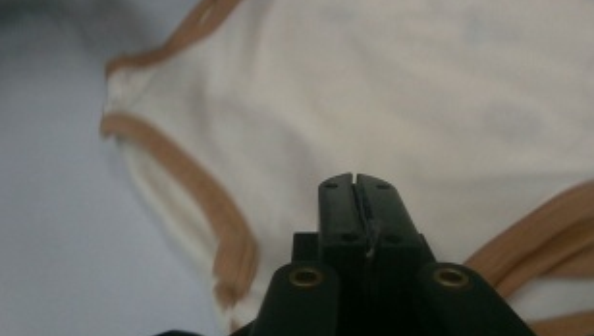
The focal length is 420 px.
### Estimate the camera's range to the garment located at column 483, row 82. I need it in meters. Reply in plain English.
The z-distance from the camera to the garment located at column 483, row 82 is 0.186 m.

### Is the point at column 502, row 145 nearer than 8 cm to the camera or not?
no

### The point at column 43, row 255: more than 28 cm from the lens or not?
no

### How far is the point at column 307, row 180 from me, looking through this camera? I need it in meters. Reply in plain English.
In this image, the depth of the point at column 307, row 180 is roughly 0.171 m.

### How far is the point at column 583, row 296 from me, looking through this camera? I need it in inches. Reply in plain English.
The point at column 583, row 296 has a depth from the camera of 4.9 in.

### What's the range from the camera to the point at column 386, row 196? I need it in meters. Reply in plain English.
Seen from the camera, the point at column 386, row 196 lies at a depth of 0.092 m.

